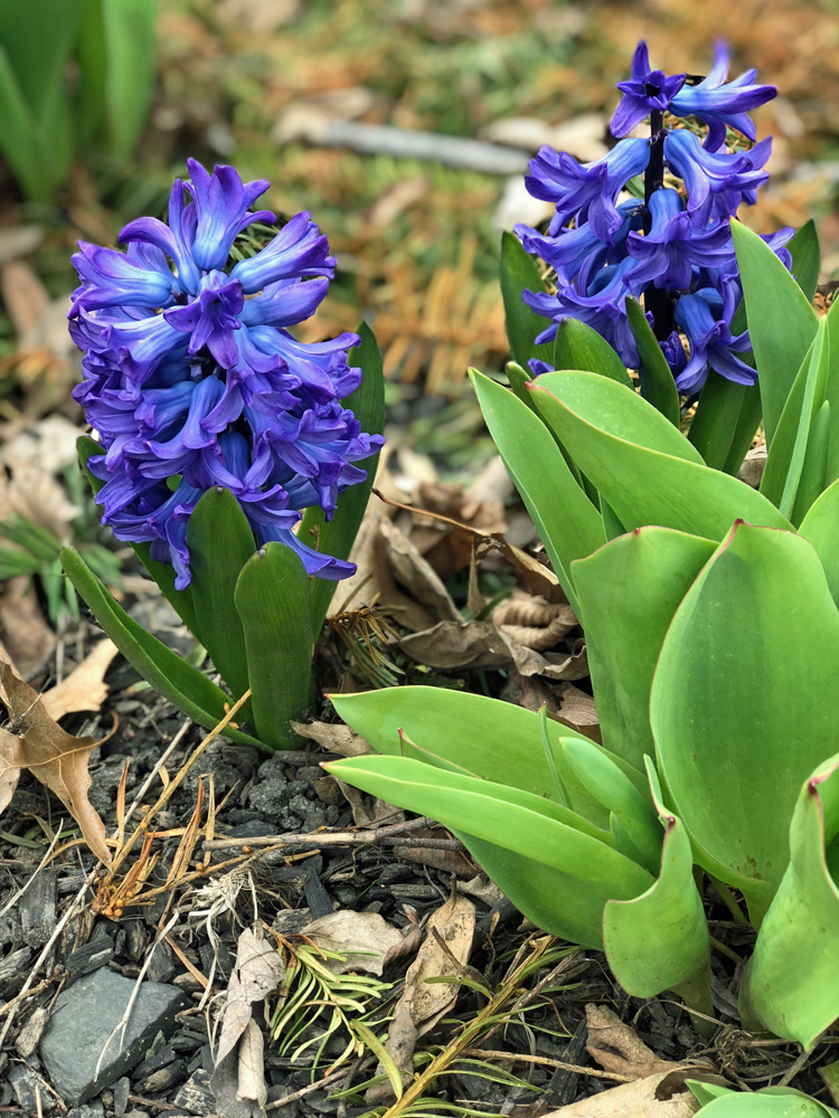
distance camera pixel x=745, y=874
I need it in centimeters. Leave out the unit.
43.6
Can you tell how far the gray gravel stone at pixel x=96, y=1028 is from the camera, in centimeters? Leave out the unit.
47.4
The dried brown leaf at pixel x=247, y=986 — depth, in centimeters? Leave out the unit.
47.3
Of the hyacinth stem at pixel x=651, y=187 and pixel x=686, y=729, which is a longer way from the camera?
hyacinth stem at pixel x=651, y=187
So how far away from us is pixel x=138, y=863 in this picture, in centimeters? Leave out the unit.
49.6
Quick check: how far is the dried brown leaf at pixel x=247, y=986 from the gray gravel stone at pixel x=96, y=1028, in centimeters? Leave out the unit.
4.7
